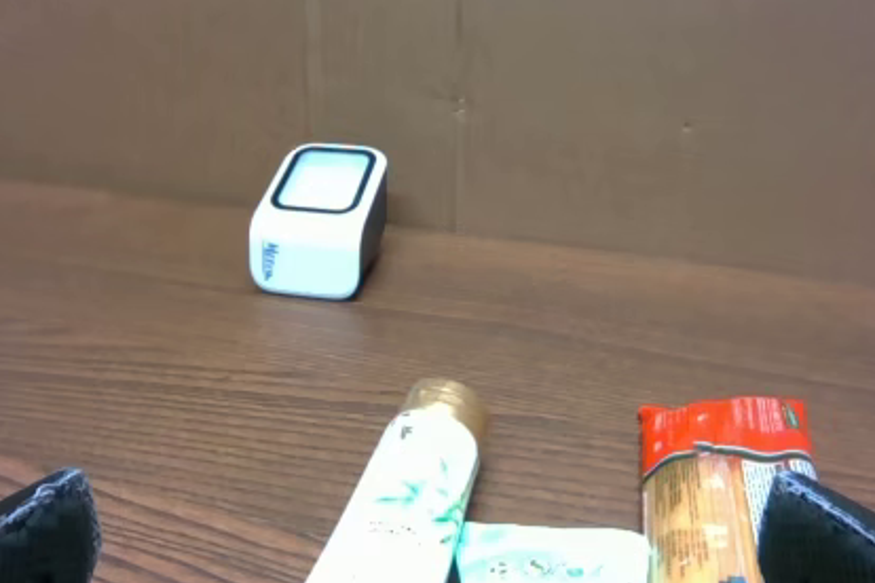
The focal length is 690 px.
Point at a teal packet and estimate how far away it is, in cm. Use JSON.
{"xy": [550, 579], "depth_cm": 26.9}
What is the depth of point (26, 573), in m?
0.079
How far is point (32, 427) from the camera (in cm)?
39.1
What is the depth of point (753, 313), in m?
0.515
